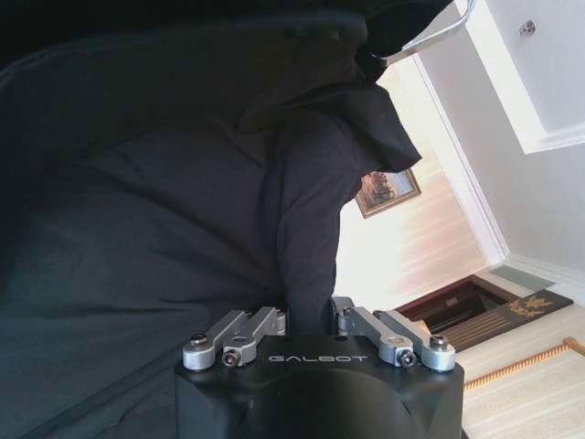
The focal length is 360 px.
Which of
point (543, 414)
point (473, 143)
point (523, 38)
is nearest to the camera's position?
point (543, 414)

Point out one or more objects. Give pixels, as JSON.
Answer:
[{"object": "clothes", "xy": [165, 210]}]

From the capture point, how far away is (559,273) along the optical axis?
2.75 meters

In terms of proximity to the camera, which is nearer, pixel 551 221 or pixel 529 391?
pixel 529 391

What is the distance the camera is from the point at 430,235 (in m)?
3.60

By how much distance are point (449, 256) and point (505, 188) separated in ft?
2.88

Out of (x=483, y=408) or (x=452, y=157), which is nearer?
(x=483, y=408)

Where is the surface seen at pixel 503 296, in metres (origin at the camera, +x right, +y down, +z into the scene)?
(1.736, 0.604, 2.868)

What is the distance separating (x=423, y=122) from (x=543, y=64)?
138.0 centimetres

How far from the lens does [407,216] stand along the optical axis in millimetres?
3603

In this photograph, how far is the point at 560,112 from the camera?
220.7 cm

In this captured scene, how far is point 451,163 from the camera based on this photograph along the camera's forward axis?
353.0cm

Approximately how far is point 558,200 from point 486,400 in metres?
1.46

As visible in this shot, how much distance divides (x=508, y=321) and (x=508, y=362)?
453 millimetres

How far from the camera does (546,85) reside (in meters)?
2.22

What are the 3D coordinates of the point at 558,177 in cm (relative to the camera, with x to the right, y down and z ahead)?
(177.5, -29.1, 232.4)

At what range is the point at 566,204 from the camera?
2376 mm

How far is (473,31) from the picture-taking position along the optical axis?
2.47 meters
